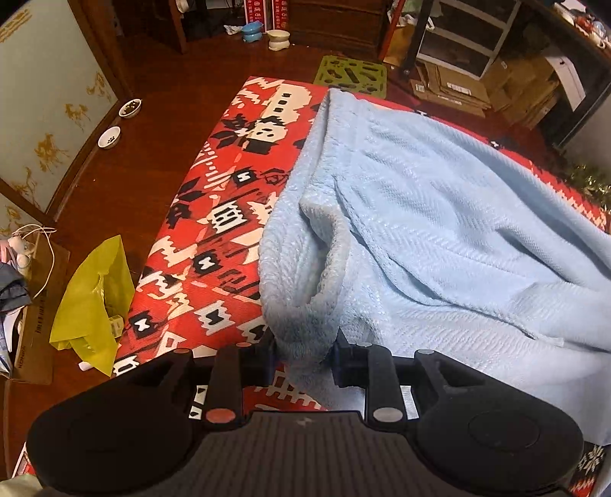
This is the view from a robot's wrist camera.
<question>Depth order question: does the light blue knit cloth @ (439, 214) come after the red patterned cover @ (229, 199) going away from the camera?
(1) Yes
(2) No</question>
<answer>2</answer>
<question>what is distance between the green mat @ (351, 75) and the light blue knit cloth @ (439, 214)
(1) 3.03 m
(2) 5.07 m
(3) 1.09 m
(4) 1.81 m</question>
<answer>3</answer>
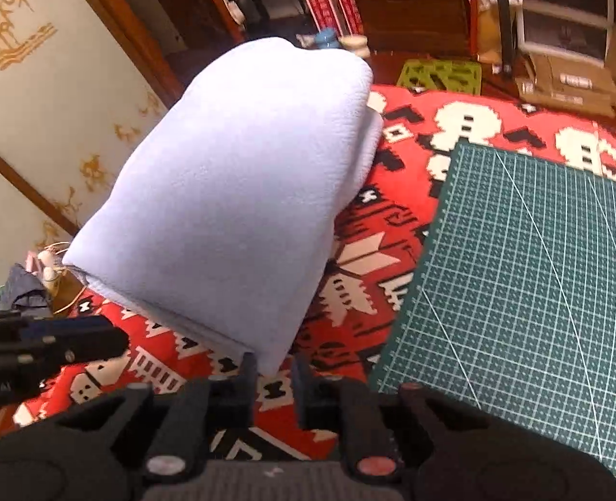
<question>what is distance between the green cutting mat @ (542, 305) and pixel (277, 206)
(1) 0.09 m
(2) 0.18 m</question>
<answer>2</answer>
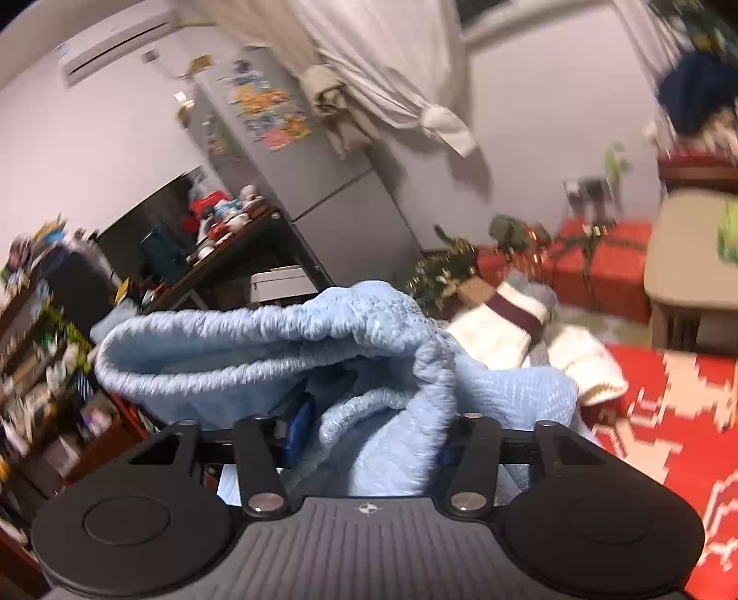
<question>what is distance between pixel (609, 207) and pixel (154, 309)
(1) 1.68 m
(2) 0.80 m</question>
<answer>1</answer>
